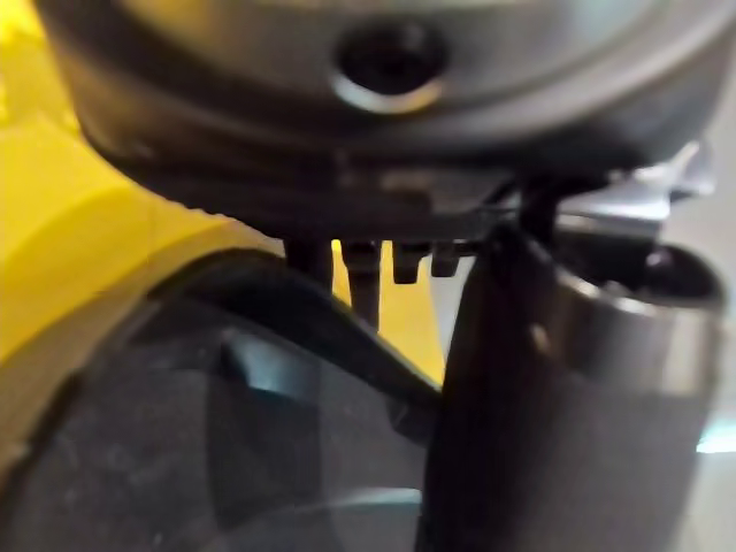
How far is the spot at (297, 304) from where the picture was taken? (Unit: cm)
Close to 9.4 cm.
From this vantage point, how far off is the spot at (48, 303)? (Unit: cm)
The spot at (48, 303) sits about 9.5 cm away.
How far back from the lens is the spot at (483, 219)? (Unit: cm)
The depth is 6.1 cm.
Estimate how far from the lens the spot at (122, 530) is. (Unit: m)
About 0.068 m from the camera.
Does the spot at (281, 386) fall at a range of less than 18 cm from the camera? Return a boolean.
true
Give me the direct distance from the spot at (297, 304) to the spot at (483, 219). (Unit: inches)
2.2 in or so.
